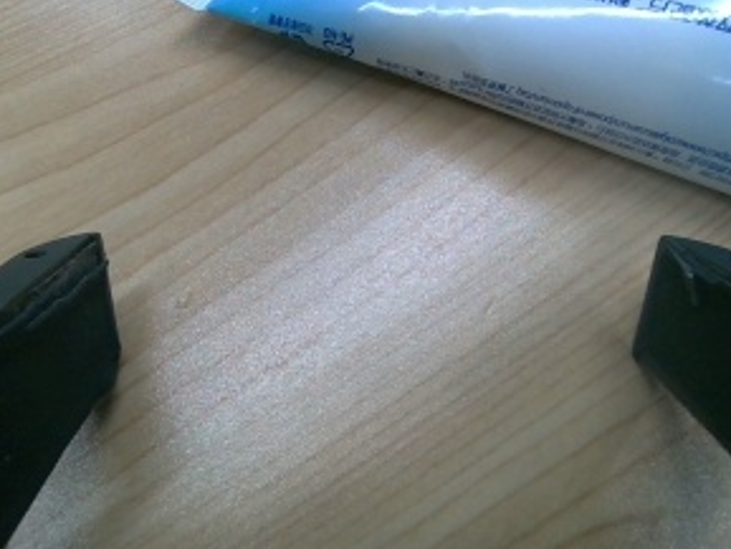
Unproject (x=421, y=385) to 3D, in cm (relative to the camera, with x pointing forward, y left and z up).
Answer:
(9.9, -1.0, -2.0)

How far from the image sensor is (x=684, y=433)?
9.9 cm

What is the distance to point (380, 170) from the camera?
0.115m

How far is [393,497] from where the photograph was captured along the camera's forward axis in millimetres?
92

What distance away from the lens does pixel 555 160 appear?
0.118 metres

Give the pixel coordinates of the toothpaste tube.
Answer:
[590,64]

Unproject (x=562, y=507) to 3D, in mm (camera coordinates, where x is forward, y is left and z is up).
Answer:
(93, -33, -39)

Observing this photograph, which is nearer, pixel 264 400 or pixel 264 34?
pixel 264 400

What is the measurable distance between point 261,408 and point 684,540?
0.073 meters

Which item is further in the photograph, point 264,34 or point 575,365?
point 264,34

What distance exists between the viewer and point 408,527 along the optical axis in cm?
9.0

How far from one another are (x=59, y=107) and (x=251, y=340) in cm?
6.9

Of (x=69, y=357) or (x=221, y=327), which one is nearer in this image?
(x=69, y=357)

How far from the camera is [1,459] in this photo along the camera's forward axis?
6.0 centimetres

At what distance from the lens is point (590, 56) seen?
99 millimetres

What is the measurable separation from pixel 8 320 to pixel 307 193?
0.203 ft

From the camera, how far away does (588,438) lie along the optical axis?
0.097m

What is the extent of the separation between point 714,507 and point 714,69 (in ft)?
0.243
